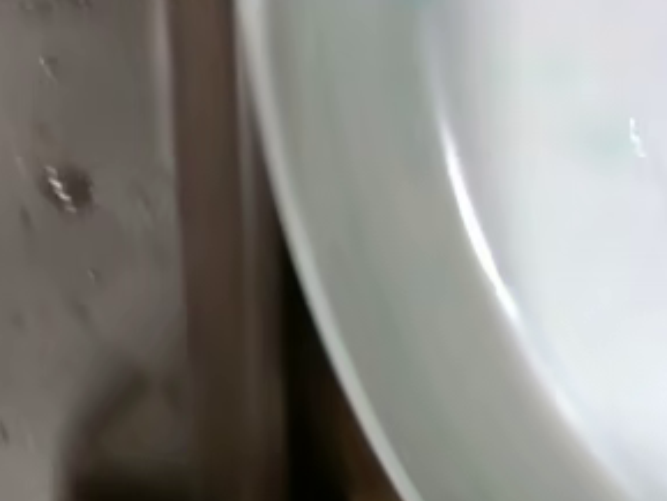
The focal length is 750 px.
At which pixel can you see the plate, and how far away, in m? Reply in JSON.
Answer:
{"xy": [603, 208], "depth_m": 0.079}

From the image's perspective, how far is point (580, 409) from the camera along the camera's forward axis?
0.08 metres

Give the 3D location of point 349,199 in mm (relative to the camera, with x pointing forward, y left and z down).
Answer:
(81, -1, -5)

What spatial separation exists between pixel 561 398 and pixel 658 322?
0.039 ft

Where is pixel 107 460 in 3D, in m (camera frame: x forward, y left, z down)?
(0.095, 0.030, 0.028)

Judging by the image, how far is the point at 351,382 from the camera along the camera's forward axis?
0.09 metres

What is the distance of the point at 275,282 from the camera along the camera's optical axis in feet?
0.28

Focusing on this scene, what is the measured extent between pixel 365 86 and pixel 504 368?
0.107 feet

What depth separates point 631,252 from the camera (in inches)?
3.14

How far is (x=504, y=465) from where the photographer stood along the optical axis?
0.282 feet

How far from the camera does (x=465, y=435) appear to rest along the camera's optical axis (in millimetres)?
86

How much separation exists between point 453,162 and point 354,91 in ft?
0.04

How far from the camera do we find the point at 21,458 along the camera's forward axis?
0.316ft

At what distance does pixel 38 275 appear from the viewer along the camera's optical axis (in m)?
0.09

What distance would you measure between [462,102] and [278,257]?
0.081 ft
